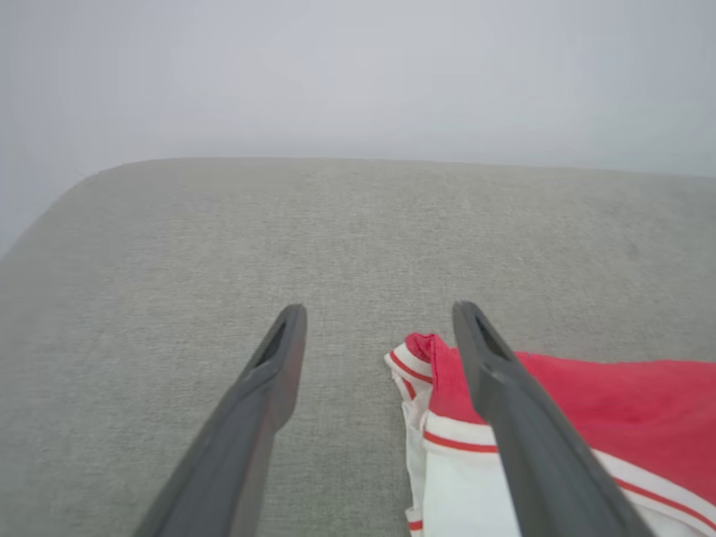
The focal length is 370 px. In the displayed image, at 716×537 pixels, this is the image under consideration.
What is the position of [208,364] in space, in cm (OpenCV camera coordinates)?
(-9.2, 5.9, 23.6)

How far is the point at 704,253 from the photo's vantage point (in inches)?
11.50

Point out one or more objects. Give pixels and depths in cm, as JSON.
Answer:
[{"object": "garment", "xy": [691, 417], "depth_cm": 18.4}]

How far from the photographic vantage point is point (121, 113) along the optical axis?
0.527m

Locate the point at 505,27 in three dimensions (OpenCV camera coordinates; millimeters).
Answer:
(189, -309, 445)

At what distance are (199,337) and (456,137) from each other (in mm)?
466

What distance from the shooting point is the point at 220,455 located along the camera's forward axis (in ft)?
0.209

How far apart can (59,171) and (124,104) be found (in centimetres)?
18.3

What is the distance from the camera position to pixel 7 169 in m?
0.594

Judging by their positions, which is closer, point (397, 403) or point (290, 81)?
point (397, 403)

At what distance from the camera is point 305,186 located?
37.5cm

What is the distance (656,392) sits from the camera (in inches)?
7.70

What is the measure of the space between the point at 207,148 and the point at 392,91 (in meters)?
0.287

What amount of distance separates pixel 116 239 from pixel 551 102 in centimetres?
57.0

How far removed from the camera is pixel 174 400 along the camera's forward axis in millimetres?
221

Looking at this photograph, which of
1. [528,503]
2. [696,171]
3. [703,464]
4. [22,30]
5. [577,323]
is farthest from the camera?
[696,171]

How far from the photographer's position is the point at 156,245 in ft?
1.045

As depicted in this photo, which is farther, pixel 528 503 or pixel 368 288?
pixel 368 288
